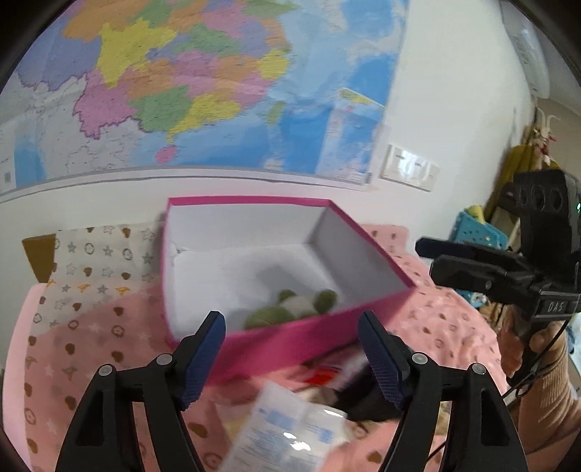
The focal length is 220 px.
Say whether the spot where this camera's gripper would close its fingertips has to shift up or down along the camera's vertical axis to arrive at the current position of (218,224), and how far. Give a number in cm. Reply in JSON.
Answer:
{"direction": "up", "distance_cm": 8.6}

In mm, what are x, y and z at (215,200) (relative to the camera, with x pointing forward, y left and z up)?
(326, 117, 85)

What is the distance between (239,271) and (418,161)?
0.524 meters

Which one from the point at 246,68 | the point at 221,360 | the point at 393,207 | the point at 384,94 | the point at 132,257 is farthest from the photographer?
the point at 393,207

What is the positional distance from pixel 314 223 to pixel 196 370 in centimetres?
39.0

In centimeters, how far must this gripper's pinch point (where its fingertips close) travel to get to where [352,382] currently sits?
12.8

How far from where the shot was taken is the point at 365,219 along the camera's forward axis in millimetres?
542

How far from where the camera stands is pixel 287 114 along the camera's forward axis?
12.59 inches

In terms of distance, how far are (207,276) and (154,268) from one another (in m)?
0.097

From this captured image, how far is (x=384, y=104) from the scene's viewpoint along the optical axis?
36.4 centimetres

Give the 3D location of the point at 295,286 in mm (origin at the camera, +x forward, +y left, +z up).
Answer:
(360, -7, -51)

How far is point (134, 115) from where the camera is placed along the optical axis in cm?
22.3

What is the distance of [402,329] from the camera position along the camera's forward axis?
33.4 centimetres

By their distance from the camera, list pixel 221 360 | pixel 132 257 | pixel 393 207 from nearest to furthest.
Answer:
pixel 221 360, pixel 132 257, pixel 393 207

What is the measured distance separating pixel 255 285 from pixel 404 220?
0.502 metres

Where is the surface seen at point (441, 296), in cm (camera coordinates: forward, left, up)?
(42.7, -34.8, -9.4)

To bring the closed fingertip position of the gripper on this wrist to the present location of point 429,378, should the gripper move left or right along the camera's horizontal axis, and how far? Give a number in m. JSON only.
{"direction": "right", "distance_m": 0.048}

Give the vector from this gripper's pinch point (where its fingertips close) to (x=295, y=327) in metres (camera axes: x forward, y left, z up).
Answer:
(0.048, -0.004, -0.025)

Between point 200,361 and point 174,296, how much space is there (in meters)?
0.235

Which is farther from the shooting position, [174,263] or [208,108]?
[174,263]

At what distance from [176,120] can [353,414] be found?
0.433 meters

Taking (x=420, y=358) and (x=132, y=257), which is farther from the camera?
(x=132, y=257)

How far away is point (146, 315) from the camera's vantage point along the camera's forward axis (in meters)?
0.249

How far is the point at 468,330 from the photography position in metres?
0.348

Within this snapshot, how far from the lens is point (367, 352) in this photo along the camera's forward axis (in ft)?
0.318

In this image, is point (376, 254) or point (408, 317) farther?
point (408, 317)

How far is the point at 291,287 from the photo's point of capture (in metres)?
0.357
